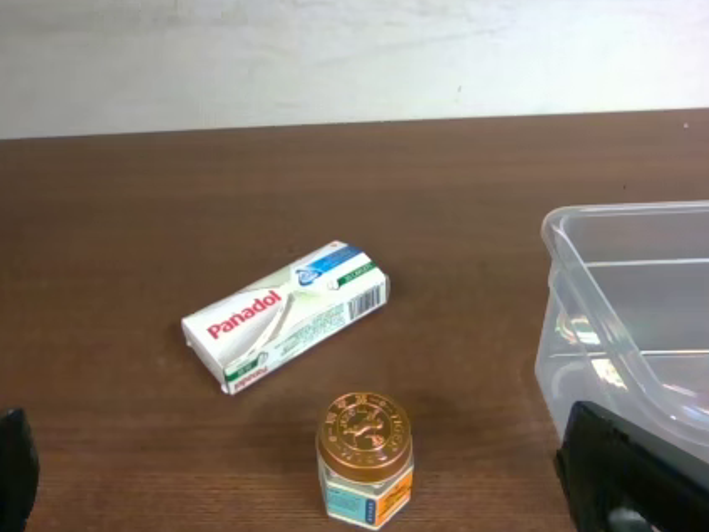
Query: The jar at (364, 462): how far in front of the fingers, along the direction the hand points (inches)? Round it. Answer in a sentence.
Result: The jar at (364, 462) lies ahead of the gripper tips, along the gripper axis, by 3in.
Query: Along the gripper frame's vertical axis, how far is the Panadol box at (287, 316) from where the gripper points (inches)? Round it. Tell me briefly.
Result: It's 4in down in the gripper's frame.
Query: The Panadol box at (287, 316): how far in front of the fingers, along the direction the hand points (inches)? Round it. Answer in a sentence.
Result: The Panadol box at (287, 316) lies ahead of the gripper tips, along the gripper axis, by 8in.
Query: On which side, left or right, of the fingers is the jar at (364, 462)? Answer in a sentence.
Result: With the gripper as reference, the jar at (364, 462) sits to the right.
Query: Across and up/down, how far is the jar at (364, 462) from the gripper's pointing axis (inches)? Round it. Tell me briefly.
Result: You'd move 1in right and 4in down.
